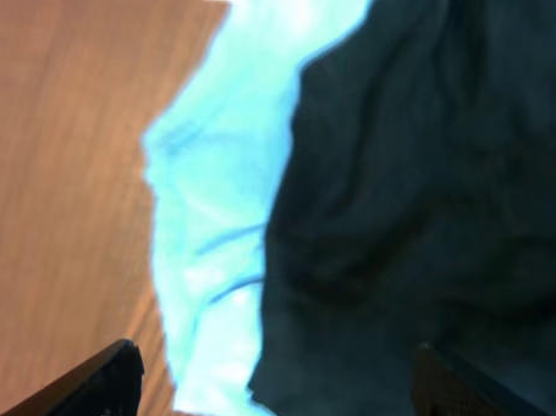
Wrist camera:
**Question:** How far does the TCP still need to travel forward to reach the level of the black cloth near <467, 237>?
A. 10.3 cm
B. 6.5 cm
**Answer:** A. 10.3 cm

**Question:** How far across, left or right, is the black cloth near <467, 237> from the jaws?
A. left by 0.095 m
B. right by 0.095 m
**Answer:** B. right by 0.095 m

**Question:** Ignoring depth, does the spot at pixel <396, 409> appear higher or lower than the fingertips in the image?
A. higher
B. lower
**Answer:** B. lower

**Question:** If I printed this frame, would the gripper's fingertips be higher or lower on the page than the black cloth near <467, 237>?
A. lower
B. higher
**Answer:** A. lower

